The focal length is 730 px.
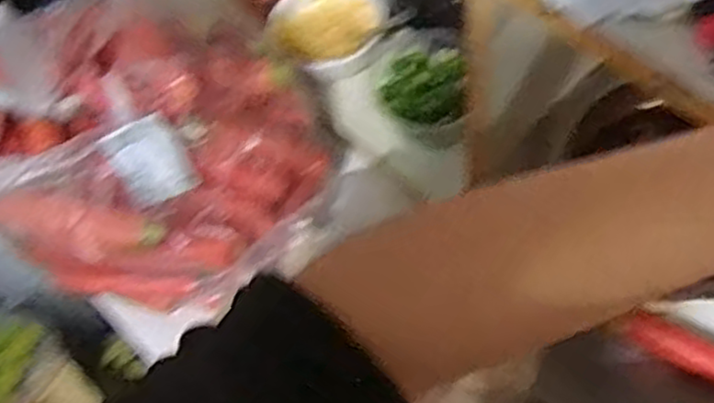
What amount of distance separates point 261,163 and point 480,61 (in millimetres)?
249

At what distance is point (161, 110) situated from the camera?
24.69 inches

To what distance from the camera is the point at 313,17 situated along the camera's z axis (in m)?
0.77

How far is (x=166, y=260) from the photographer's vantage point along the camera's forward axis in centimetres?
59.0

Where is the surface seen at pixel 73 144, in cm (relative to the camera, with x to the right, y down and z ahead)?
(-22.3, -4.4, 60.3)

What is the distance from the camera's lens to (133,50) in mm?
639

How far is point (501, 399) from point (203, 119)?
0.34 metres

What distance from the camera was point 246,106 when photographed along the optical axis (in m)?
0.65

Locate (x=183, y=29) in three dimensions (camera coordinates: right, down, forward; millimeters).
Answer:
(-145, -145, 640)

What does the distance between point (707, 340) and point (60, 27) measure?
63.5cm

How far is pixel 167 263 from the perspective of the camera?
0.59 metres

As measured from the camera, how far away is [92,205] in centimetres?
59.8

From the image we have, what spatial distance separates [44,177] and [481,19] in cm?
36.9

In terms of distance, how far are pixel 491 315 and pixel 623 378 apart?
14.14 inches

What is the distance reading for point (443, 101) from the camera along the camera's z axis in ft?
2.24

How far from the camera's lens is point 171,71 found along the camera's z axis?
2.060 feet

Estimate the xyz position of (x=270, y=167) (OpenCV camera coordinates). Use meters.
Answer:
(-0.072, -0.028, 0.642)
